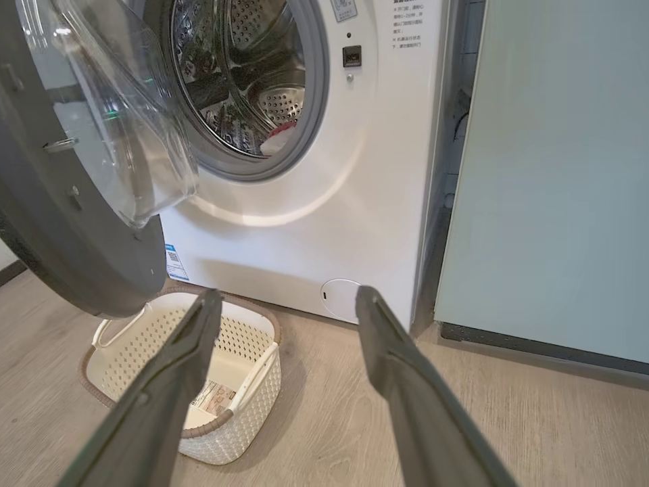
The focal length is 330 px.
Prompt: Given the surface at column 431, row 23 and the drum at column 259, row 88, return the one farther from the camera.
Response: The drum at column 259, row 88

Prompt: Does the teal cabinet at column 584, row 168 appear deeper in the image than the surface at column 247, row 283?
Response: No

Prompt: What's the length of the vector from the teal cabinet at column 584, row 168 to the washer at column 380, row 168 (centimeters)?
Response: 21.7 cm

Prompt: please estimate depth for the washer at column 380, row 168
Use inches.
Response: 17.6 in

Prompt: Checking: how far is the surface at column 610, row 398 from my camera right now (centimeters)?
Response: 54.5 cm

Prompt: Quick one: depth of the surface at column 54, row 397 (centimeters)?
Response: 57.6 cm

